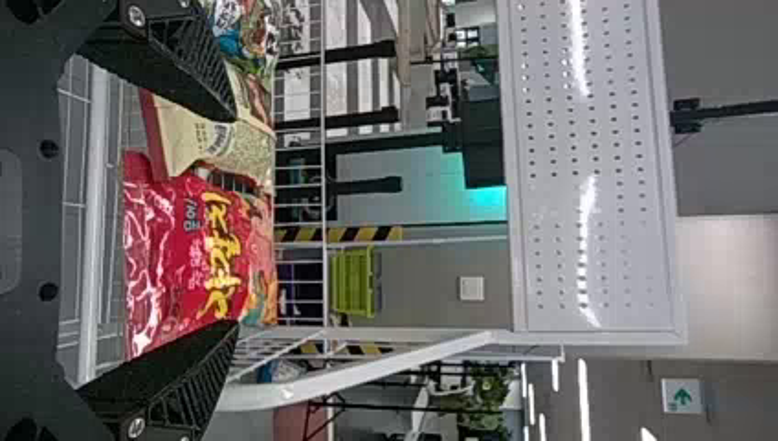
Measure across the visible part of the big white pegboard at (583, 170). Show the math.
Actual span: about 19.7 cm
Opposite edges: (506, 176), (671, 165)
Span in pixels = sqrt((671 - 506)^2 + (176 - 165)^2) = 165 px
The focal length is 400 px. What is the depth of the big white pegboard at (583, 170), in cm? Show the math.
Depth = focal length * actual span / span in pixels = 400 * 19.7 / 165 = 47.8 cm
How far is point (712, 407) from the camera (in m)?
2.56
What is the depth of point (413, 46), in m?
7.27
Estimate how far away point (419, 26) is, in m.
7.57
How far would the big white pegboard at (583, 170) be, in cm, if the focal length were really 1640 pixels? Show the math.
Depth = focal length * actual span / span in pixels = 1640 * 19.7 / 165 = 195.8 cm
